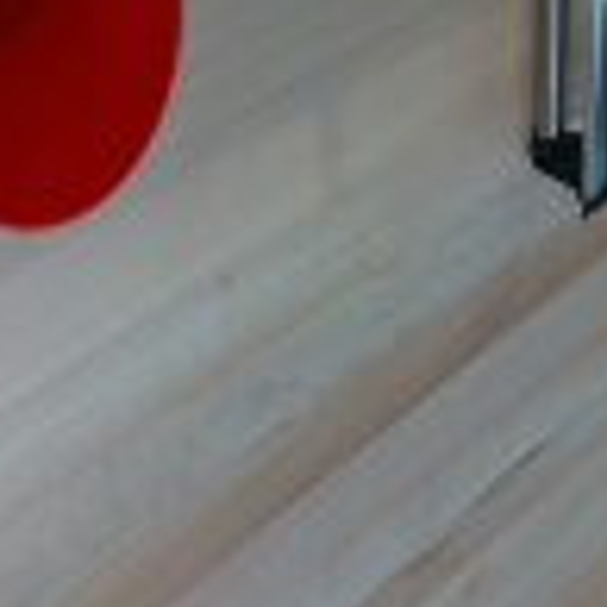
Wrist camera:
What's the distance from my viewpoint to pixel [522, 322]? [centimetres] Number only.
45.1
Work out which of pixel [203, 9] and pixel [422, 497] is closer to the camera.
pixel [203, 9]
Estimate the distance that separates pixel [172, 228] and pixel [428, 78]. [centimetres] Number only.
13.6
